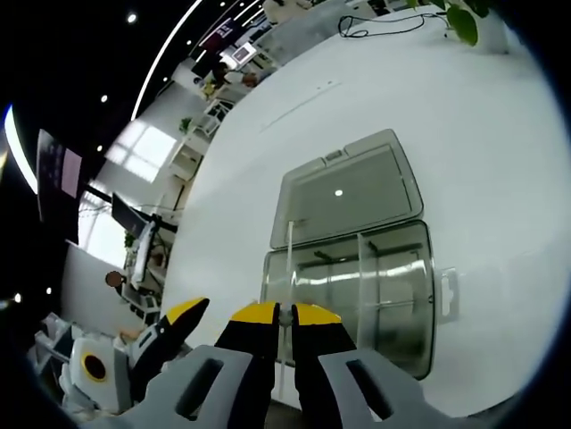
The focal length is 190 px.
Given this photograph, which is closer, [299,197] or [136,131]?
[299,197]

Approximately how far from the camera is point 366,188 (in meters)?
0.176

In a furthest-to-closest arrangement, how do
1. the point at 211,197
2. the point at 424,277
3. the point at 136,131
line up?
the point at 136,131 → the point at 211,197 → the point at 424,277

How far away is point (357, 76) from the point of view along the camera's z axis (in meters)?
0.305

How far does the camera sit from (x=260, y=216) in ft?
1.063

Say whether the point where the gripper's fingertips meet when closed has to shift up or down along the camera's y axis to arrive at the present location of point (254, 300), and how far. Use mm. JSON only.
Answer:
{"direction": "down", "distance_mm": 58}

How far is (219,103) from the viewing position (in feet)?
9.271

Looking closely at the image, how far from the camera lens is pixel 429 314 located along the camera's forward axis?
109mm

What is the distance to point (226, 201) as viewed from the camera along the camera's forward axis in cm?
44.7

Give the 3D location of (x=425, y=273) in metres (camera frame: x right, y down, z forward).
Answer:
(0.121, 0.048, 0.127)

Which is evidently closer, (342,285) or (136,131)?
(342,285)

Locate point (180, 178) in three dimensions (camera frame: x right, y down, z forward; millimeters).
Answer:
(-2762, -1051, 4322)

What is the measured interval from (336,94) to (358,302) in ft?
1.244

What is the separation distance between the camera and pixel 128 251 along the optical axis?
232.8cm

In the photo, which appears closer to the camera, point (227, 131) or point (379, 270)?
point (379, 270)

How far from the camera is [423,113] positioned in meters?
0.176

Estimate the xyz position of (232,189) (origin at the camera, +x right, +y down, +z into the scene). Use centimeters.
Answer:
(-13.3, -7.0, 45.0)

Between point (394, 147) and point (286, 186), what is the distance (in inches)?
5.90

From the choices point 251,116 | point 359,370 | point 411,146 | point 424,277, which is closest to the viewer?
point 359,370

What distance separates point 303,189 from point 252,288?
0.161 m

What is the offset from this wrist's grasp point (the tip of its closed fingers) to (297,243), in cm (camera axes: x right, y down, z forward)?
(0.8, -3.6, 6.5)

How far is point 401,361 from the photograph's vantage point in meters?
0.104

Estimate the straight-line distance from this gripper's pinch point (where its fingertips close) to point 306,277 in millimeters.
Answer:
89

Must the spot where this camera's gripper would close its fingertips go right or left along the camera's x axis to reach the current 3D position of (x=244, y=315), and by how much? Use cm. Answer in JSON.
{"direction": "left", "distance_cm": 2.6}

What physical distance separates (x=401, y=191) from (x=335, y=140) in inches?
6.38

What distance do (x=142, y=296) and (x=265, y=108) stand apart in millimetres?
2782

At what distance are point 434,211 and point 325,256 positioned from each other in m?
0.122
